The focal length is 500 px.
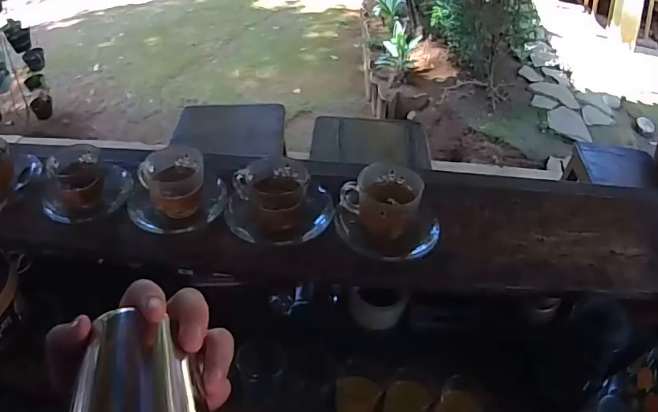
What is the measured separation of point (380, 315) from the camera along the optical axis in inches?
27.17

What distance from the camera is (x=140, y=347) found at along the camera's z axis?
22.2 centimetres

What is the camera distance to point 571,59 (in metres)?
3.67

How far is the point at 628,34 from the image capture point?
151.36 inches

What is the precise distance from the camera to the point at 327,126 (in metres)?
1.33

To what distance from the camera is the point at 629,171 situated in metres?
1.22

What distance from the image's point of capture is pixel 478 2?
2699mm

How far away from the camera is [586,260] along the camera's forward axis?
61.9 centimetres

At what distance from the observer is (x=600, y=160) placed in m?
1.26
